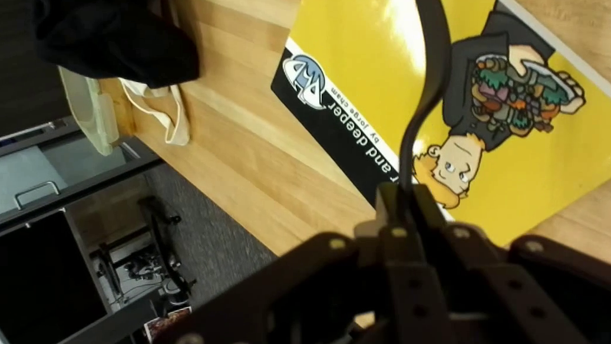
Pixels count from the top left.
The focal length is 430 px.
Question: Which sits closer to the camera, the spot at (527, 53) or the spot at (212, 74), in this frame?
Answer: the spot at (527, 53)

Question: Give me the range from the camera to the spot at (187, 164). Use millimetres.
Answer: roughly 685 millimetres

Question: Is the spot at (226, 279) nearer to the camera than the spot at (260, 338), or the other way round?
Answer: the spot at (260, 338)

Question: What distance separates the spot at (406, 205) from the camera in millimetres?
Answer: roughly 146 millimetres

